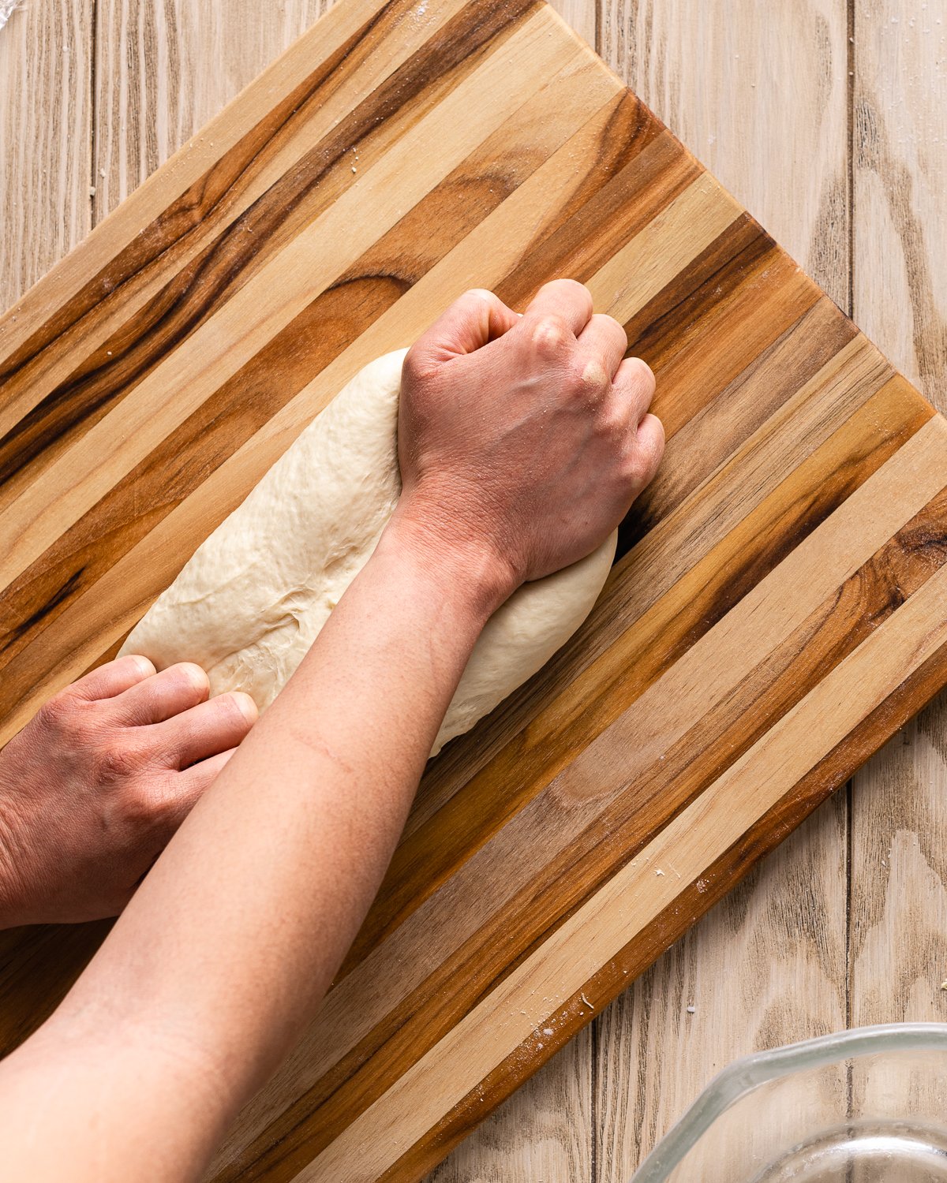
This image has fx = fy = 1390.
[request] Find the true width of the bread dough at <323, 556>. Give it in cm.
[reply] 13.4 cm
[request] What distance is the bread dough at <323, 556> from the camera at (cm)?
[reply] 53.6 cm
